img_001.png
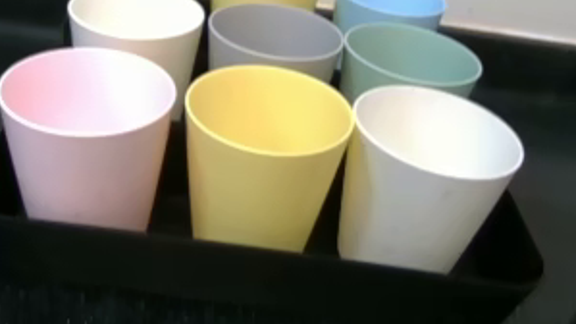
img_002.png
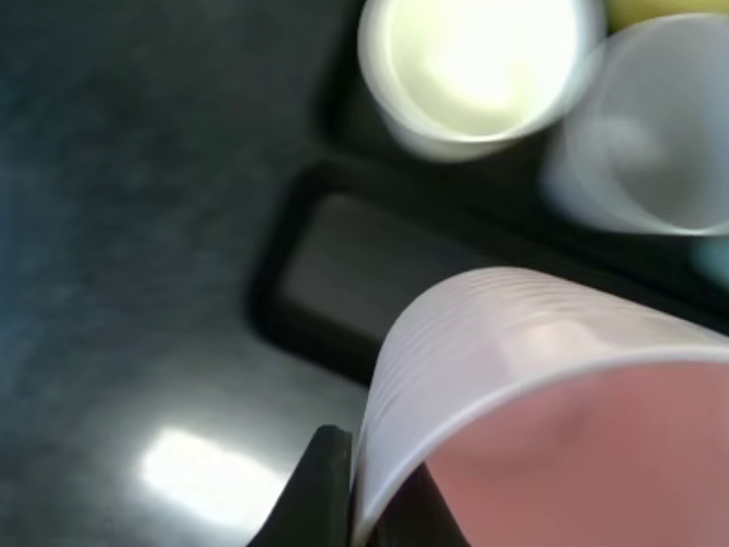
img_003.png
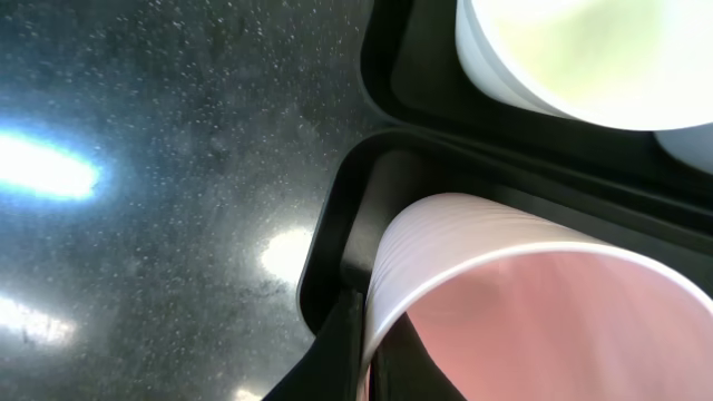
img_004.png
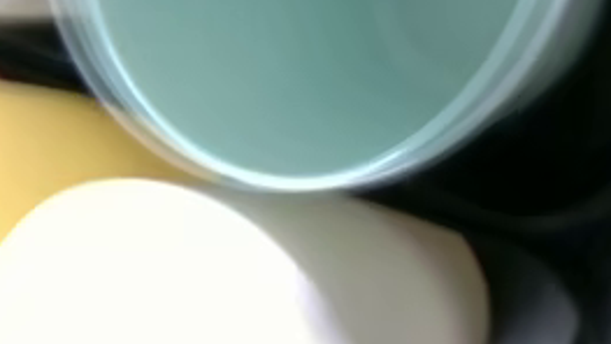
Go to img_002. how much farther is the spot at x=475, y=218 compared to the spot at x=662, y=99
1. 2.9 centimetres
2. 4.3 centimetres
2
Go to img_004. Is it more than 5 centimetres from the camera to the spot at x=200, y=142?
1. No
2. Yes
2
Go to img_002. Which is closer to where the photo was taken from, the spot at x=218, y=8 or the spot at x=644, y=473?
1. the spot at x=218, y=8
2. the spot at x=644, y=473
2
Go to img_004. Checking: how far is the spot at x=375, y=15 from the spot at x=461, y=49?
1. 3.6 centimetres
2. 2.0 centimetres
2
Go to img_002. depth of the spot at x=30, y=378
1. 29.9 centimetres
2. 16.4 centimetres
1
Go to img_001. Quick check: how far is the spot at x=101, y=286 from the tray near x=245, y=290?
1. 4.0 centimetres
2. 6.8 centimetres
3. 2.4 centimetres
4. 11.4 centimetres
2
